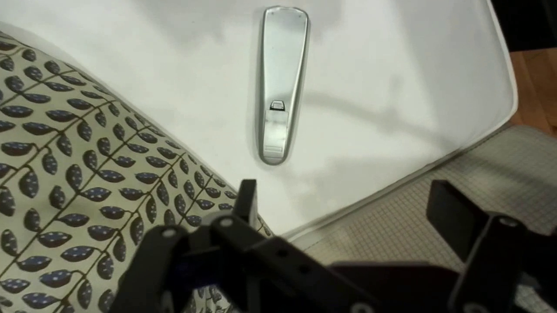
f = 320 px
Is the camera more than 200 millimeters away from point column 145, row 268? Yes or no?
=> no
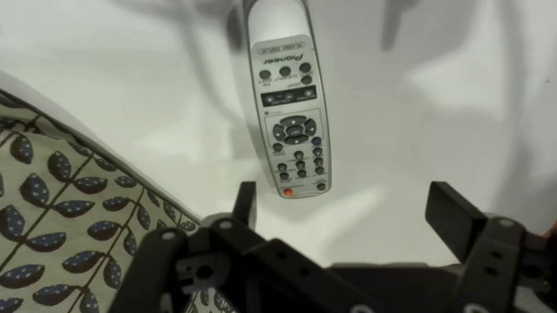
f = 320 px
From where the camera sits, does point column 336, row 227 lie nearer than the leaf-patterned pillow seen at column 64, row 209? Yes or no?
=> no
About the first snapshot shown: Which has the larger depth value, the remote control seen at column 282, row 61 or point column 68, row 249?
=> the remote control seen at column 282, row 61
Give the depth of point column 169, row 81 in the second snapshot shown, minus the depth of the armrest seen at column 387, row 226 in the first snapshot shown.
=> -166 millimeters
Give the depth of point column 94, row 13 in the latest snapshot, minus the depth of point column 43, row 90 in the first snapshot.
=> -99 millimeters
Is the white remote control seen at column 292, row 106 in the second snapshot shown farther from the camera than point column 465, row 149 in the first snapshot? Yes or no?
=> no
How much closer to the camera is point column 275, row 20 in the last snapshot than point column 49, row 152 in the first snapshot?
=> 80 millimeters
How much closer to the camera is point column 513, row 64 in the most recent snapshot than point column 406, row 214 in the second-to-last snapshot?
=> 155 millimeters
